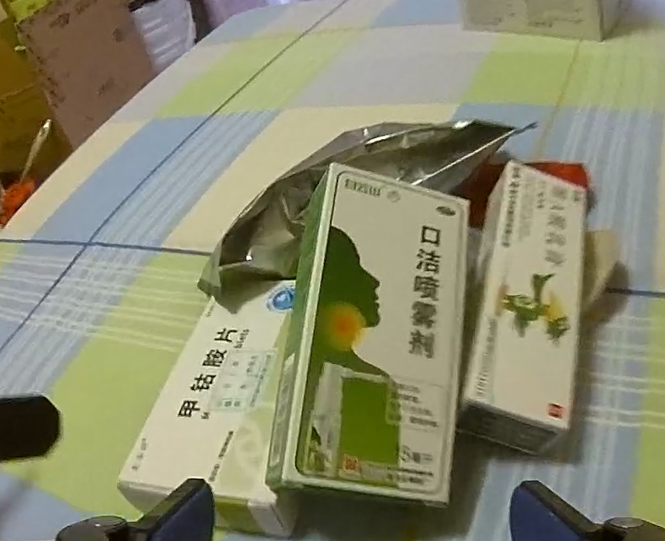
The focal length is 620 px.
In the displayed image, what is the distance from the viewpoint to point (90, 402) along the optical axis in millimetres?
296

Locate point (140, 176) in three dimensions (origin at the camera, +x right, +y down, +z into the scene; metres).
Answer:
(-0.146, -0.074, 0.464)

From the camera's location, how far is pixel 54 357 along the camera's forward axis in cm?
33.1

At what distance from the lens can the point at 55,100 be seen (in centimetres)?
107.2

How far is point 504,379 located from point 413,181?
4.89 inches

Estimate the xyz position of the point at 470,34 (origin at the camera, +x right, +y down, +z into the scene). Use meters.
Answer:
(0.117, -0.208, 0.515)

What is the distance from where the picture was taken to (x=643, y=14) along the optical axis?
0.481 metres

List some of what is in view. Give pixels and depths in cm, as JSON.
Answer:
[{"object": "green spray box", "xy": [376, 331], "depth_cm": 20.0}, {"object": "white box", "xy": [216, 407], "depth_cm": 23.9}]

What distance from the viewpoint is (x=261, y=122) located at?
47.5 centimetres

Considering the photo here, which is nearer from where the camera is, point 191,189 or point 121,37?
point 191,189

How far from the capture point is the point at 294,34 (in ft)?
2.035

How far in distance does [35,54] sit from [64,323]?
0.880m

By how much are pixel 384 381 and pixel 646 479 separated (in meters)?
0.100

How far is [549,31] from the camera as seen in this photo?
18.72 inches

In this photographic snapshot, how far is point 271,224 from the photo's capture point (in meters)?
0.287

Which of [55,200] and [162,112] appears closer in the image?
[55,200]

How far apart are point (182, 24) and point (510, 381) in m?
1.469

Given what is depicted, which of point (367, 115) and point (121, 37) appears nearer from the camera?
point (367, 115)
